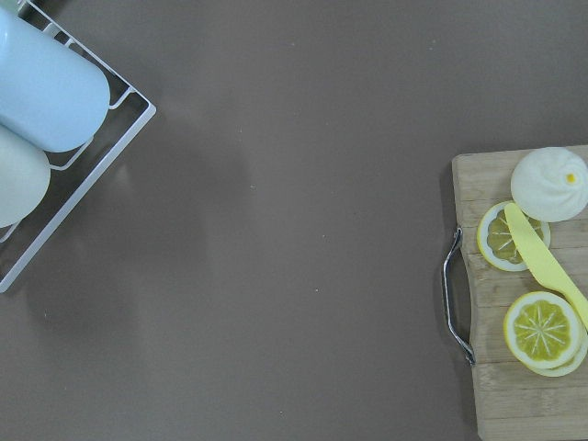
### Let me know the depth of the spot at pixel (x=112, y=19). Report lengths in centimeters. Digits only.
40.8

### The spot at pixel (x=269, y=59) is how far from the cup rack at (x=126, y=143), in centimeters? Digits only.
15.3

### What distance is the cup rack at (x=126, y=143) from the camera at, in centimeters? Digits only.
39.5

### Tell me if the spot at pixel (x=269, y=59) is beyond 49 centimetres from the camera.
No.

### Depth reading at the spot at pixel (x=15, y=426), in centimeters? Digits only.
38.1

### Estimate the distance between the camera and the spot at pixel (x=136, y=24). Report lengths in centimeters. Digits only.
40.5

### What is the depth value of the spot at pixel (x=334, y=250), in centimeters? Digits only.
37.5

